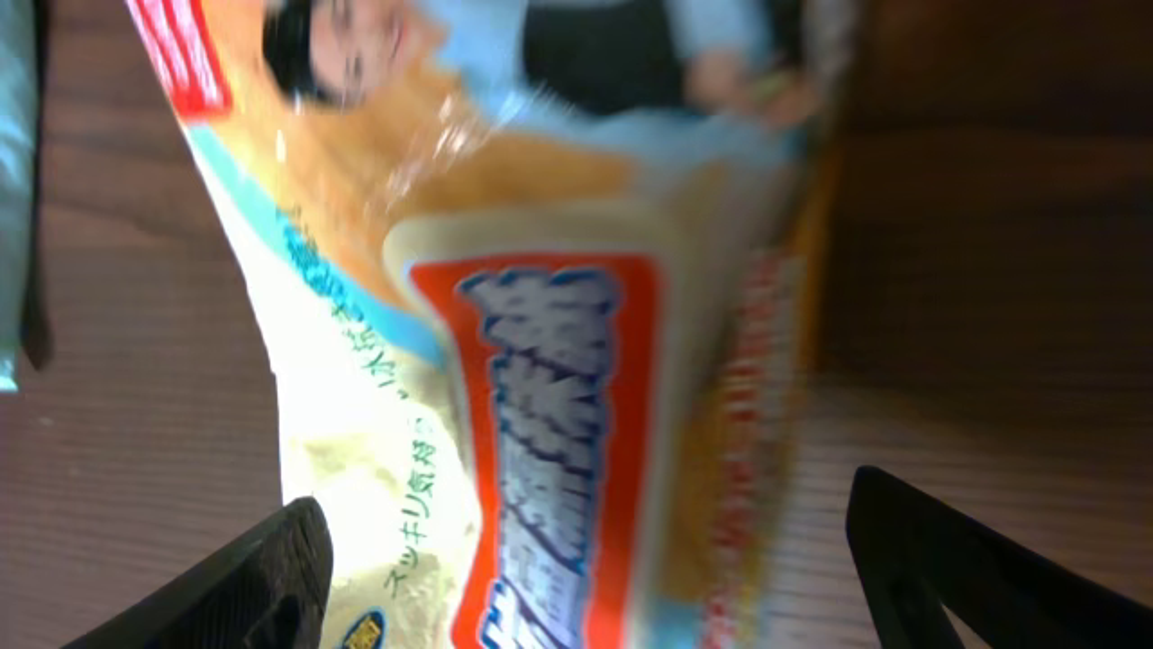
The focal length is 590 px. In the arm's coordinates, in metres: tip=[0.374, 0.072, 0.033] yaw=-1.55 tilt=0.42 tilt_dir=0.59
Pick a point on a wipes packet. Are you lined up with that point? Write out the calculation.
Wipes packet: at (507, 172)
Spot straight below the gripper: (570, 536)
Error right in the picture: about -0.006 m
Error up in the picture: about 0.057 m
Picture right, in the arm's axes = (cos(yaw), sin(yaw)) = (cos(-1.55), sin(-1.55)) = (0.021, -1.000)
Picture up, in the arm's axes = (-sin(yaw), cos(yaw)) = (1.000, 0.021)
Move = error right * picture right + error up * picture up = -0.006 * (0.021, -1.000) + 0.057 * (1.000, 0.021) = (0.057, 0.007) m
Target = tip + move = (0.374, 0.072) + (0.057, 0.007) = (0.431, 0.079) m
Length of the move = sqrt(0.057^2 + 0.007^2) = 0.057 m
Lined up (within 0.02 m)? 0.057 >= 0.02, so no
